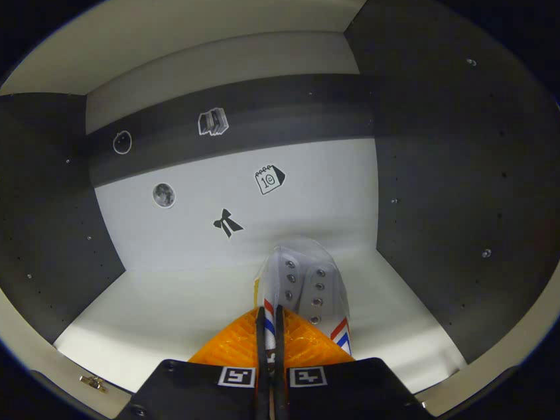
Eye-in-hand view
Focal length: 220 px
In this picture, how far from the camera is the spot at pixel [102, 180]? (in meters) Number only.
0.276
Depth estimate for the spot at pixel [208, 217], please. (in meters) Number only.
0.308
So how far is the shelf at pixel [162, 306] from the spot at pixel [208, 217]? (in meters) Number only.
0.170
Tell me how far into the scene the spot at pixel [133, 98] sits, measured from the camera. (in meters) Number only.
0.233
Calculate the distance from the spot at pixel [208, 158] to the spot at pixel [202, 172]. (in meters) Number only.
0.025
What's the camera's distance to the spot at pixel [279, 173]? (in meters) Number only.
0.290
